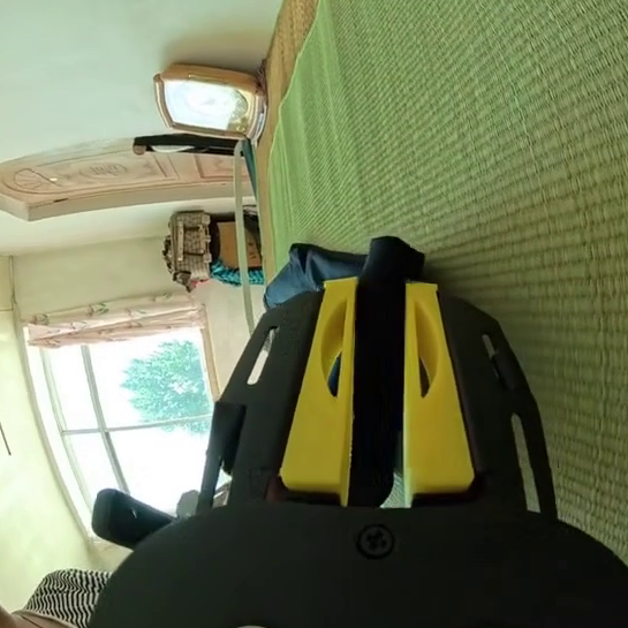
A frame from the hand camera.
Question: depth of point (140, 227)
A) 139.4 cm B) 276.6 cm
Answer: B

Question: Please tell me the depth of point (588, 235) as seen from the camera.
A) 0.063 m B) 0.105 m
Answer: B

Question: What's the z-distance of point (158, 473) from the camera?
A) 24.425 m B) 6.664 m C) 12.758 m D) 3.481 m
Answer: D

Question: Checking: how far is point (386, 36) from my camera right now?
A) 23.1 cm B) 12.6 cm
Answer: A

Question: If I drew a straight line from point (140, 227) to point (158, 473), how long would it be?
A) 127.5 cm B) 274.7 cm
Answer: B

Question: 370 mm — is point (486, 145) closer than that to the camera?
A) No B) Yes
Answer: B

